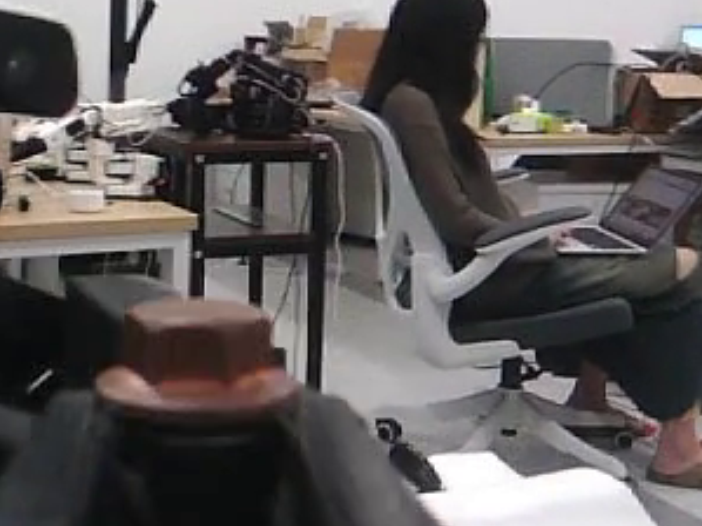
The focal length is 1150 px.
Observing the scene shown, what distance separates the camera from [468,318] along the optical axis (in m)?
2.782

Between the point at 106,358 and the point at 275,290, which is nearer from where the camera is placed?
the point at 106,358

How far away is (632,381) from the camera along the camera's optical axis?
2.957 m

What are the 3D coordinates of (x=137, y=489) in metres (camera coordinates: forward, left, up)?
(0.105, 0.019, -0.021)

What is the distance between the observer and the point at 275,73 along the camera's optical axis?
222.3cm

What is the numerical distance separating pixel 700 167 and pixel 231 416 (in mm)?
3813

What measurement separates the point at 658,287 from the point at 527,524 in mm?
2173

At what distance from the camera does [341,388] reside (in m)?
3.391

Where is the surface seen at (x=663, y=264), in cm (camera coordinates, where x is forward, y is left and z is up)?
(285.1, -72.8, 0.4)

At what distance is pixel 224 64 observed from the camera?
2.192 metres

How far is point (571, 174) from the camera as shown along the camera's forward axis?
373.2 cm

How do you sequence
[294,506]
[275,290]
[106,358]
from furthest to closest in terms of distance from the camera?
[275,290], [106,358], [294,506]

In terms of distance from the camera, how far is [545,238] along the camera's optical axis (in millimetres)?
2681

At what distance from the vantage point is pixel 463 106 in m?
2.780

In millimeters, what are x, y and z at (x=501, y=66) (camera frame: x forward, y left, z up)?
(3873, -497, 653)

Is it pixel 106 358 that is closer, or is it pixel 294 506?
pixel 294 506

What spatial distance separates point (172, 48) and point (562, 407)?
2.145 m

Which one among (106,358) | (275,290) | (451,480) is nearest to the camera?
(106,358)

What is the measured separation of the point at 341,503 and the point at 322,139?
6.960ft

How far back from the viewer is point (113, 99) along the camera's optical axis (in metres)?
2.187

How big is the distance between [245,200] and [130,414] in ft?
7.344

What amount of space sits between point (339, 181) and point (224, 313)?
7.089ft
